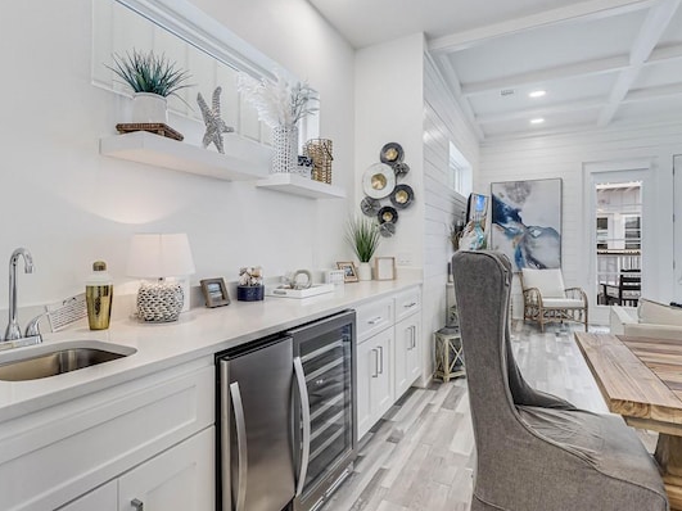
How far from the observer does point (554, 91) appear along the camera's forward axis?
16.4ft

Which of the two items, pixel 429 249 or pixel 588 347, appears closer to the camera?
pixel 588 347

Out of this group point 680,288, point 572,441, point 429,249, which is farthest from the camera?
point 680,288

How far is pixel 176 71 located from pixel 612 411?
2.21 metres

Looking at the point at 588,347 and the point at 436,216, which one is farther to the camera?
the point at 436,216

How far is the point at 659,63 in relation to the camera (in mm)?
4151

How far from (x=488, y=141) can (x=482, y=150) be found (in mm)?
166

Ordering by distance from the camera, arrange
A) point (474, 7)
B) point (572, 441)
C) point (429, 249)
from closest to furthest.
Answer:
1. point (572, 441)
2. point (474, 7)
3. point (429, 249)

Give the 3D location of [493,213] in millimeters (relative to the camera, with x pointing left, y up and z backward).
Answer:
(-2420, 668, -6751)

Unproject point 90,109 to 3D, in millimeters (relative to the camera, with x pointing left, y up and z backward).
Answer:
(976, 567, -1561)

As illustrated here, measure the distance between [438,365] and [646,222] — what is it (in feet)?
13.8

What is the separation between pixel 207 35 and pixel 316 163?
103 centimetres

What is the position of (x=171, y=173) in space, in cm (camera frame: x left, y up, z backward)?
(81, 39, -193)

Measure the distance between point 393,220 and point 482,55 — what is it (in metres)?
1.93

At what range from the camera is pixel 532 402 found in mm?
1622

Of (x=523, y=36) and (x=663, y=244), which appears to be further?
(x=663, y=244)

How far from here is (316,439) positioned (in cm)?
191

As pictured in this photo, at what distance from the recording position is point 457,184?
6.07m

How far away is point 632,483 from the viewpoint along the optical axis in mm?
1175

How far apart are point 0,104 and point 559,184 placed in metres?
6.73

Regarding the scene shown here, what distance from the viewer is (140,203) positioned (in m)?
1.78

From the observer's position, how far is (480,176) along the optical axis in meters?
6.90

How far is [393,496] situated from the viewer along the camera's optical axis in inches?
78.6
